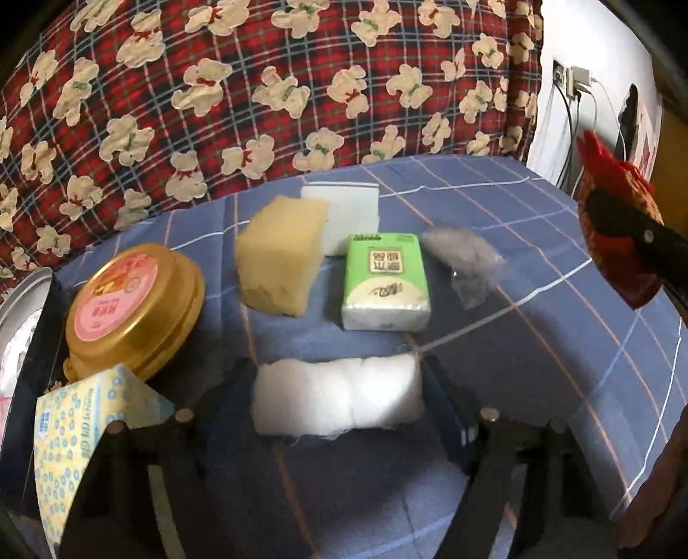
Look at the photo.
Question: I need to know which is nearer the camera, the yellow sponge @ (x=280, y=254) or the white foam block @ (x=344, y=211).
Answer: The yellow sponge

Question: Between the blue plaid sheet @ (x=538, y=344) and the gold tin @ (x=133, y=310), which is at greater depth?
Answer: The blue plaid sheet

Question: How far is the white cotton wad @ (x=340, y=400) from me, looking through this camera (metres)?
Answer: 0.102 metres

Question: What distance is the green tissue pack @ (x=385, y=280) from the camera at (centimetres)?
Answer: 15.0 centimetres

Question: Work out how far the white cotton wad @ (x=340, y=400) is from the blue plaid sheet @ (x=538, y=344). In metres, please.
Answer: 0.144 metres

